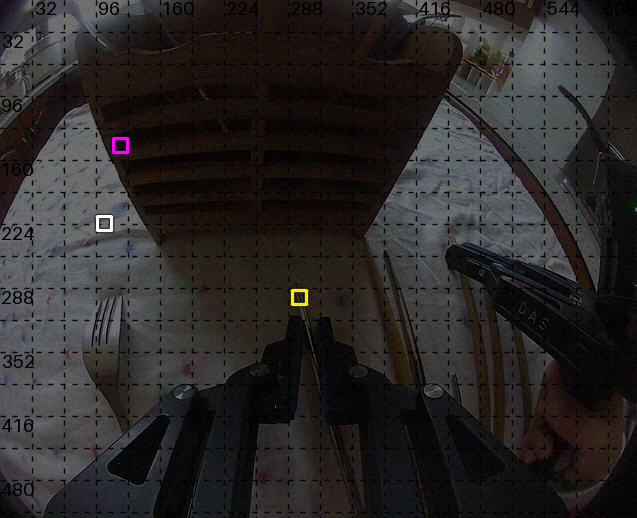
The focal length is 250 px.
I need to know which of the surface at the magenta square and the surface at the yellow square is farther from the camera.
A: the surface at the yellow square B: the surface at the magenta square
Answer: A: the surface at the yellow square
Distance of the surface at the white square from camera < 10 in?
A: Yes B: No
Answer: A: Yes
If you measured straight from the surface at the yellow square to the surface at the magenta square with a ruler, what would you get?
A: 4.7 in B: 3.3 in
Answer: A: 4.7 in
